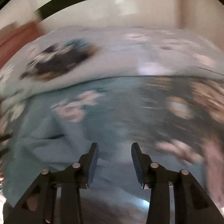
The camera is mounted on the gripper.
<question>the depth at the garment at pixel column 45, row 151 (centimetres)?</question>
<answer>Roughly 29.1 cm.</answer>
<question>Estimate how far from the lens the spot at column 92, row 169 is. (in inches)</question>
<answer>I'd estimate 3.2 in.</answer>
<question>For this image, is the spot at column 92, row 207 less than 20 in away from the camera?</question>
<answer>Yes</answer>
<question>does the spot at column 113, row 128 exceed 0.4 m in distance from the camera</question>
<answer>No</answer>
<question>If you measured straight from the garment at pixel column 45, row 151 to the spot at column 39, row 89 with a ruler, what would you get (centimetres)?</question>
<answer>I get 32.7 cm.</answer>
